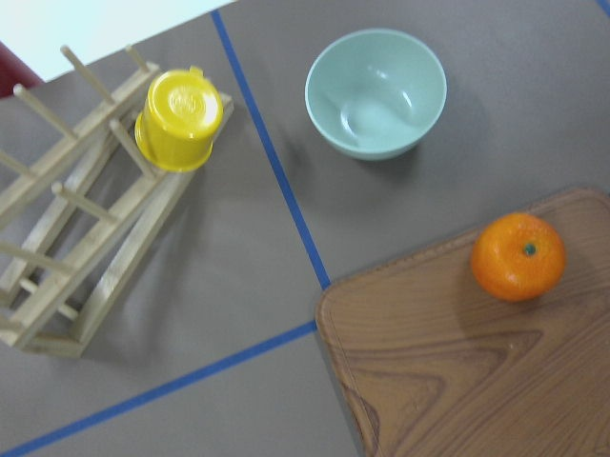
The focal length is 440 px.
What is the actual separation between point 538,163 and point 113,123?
1.291 feet

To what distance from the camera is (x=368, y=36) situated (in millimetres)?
441

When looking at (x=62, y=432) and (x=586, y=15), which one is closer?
(x=62, y=432)

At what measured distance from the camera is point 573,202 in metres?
0.414

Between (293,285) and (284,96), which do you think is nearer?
(293,285)

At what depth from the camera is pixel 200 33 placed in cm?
54.2

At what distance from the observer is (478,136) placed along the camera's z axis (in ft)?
1.496

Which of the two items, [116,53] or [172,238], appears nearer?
[172,238]

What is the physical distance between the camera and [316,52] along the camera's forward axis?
513 millimetres

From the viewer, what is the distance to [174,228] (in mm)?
471

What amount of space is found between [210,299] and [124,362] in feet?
0.336

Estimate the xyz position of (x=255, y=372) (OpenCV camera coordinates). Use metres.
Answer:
(-0.046, 0.133, 0.416)

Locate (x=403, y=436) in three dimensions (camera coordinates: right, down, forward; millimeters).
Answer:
(82, 173, 372)

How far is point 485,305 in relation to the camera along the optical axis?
0.395 metres

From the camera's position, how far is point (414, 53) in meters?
0.438

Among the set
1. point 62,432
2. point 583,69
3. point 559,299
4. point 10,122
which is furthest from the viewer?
point 10,122

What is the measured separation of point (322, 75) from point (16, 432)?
1.518 ft

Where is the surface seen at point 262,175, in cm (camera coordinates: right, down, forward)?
(-4.6, -6.0, 47.6)

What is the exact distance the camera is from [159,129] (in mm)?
380

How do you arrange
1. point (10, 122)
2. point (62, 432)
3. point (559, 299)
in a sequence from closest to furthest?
point (559, 299) → point (62, 432) → point (10, 122)

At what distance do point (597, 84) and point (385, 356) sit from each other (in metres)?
0.355

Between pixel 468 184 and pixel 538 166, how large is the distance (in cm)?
7.1

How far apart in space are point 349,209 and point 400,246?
0.208 feet
